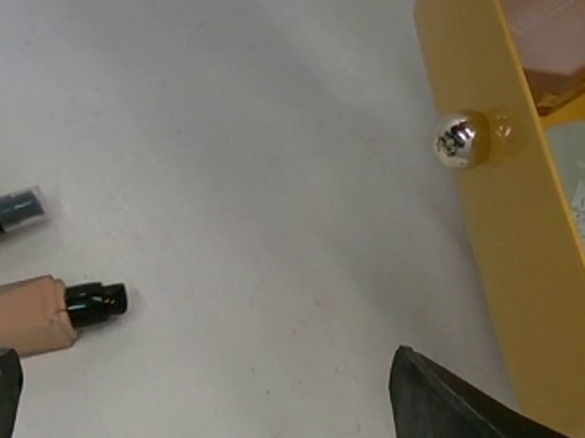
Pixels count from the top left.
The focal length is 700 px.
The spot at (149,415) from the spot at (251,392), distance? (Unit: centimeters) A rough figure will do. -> 5 centimeters
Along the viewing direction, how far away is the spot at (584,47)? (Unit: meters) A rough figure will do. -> 0.31 meters
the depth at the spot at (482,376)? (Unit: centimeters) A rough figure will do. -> 37 centimeters
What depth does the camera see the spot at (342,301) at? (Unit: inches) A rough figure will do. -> 15 inches
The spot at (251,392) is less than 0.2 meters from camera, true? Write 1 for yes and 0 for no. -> 0
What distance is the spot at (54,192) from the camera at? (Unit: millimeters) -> 419 millimeters
